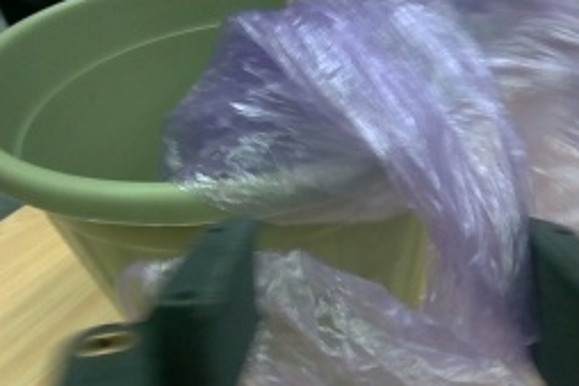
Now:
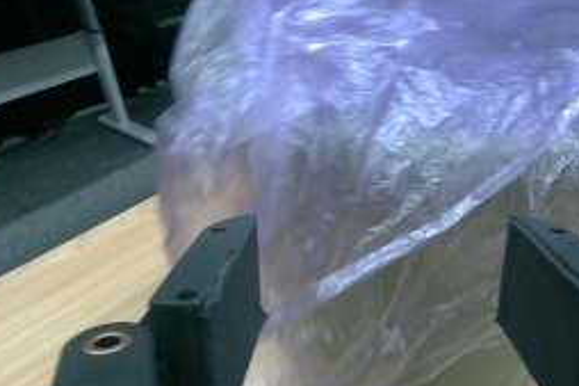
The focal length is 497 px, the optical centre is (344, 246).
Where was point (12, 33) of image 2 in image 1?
out of view
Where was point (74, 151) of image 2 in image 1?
out of view
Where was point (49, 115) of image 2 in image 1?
out of view
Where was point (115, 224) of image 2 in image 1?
out of view
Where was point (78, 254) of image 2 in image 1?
out of view
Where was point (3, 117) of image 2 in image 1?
out of view
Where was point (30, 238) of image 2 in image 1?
out of view
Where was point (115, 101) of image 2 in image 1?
hidden
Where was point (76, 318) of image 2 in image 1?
out of view
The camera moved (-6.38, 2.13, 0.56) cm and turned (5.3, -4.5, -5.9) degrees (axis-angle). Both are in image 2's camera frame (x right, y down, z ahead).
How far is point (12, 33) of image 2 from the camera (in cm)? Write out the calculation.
Same point in image 1: out of view, so can't triangulate
Estimated depth: about 174.8 cm
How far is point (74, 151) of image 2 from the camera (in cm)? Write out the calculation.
Same point in image 1: out of view, so can't triangulate
Estimated depth: about 189.1 cm
